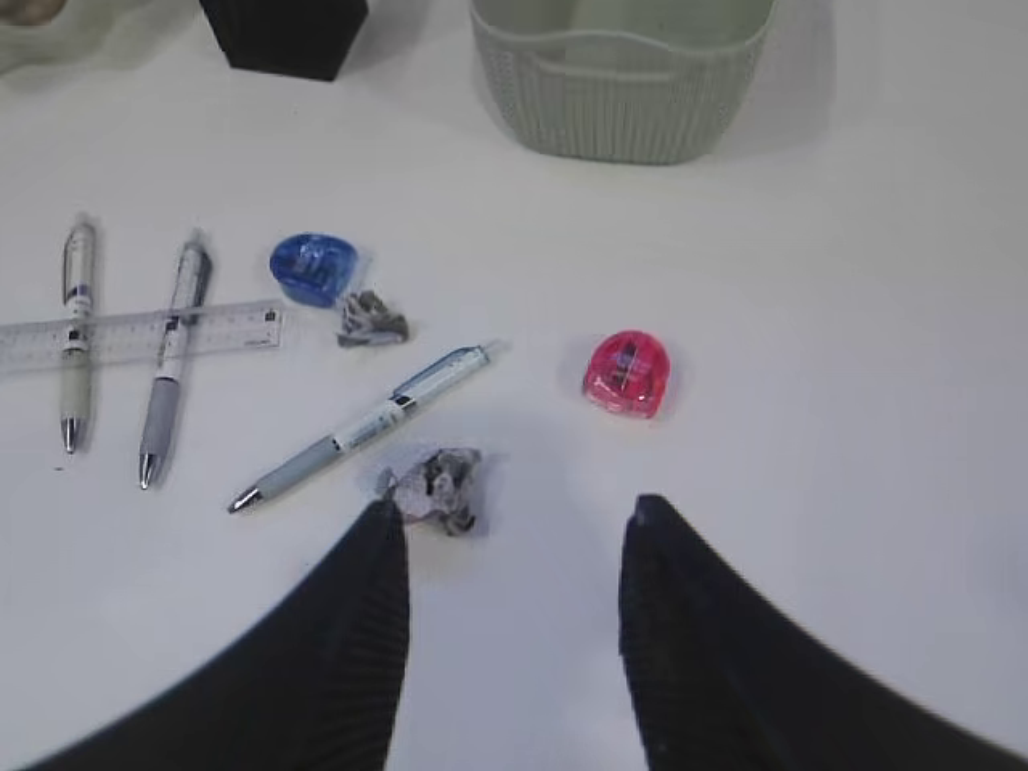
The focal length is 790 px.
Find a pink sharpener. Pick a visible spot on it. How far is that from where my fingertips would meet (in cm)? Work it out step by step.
Where the fingertips would meet: at (509, 521), depth ≈ 12.1 cm
Pink sharpener: at (627, 375), depth ≈ 36.5 cm
Forward = object depth - fingertip depth = 36.5 - 12.1 = 24.4 cm
Right of the fingertips ≈ 5.2 cm
Down from the fingertips ≈ -1.7 cm
Straight-line distance = √(forward² + right² + down²) = √(24.4² + 5.2² + (-1.7)²) = 25.0 cm
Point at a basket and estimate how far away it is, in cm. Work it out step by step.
Location: (619, 73)
Edge pixels: (487, 82), (749, 82)
Size in the image = 749 - 487 = 262 px
True size ≈ 13.3 cm
Distance from the camera = focal length · true size / size in the image = 790 · 13.3 / 262 = 40.1 cm
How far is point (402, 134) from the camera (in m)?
0.472
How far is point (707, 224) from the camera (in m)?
0.423
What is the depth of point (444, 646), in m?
0.328
